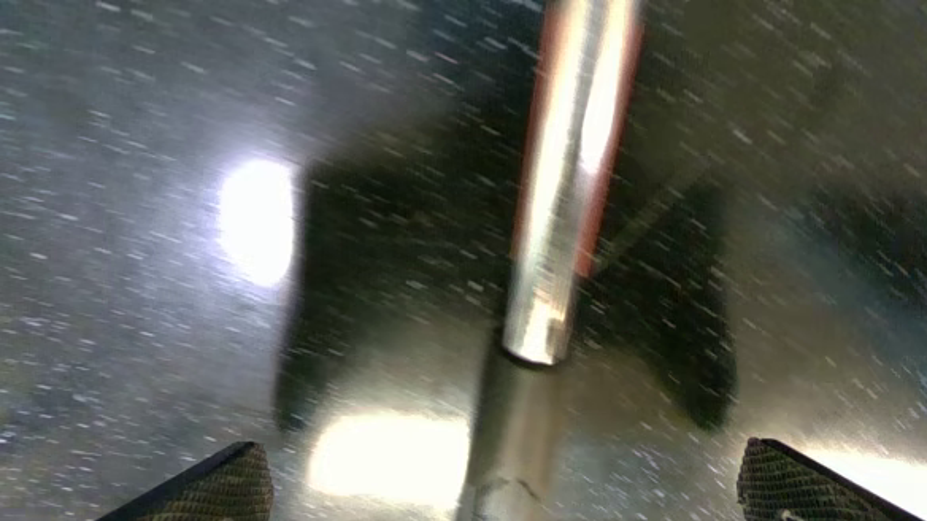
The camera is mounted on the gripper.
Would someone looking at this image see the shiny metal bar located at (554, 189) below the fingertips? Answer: no
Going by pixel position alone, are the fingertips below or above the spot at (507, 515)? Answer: above
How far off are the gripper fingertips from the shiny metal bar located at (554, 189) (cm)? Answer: 5.1
